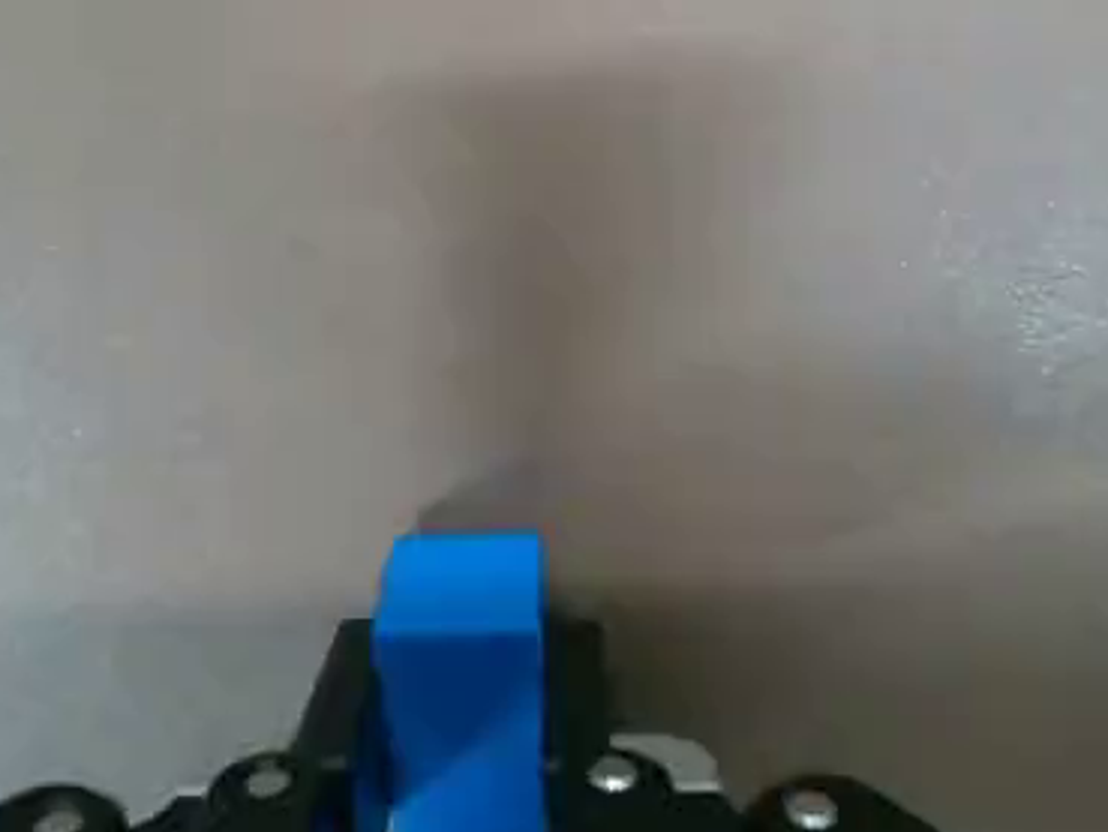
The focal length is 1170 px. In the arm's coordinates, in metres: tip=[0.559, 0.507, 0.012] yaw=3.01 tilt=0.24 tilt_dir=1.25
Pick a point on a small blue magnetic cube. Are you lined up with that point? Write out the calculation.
Small blue magnetic cube: pixel (460, 605)
Spot straight below the gripper: (477, 670)
Gap right in the picture ≈ 0.000 m
Gap up in the picture ≈ 0.022 m
Picture right, in the arm's axes = (cos(yaw), sin(yaw)) = (cos(3.01), sin(3.01)) = (-0.991, 0.131)
Picture up, in the arm's axes = (-sin(yaw), cos(yaw)) = (-0.131, -0.991)
Move = gap right × picture right + gap up × picture up = 0.000 × (-0.991, 0.131) + 0.022 × (-0.131, -0.991) = (-0.003, -0.022) m
Goal = tip + move = (0.559, 0.507) + (-0.003, -0.022) = (0.556, 0.485) m
Length of the move = √((-0.003)² + (-0.022)²) = 0.022 m
Lined up (within 0.02 m)? 0.022 ≥ 0.02, so no
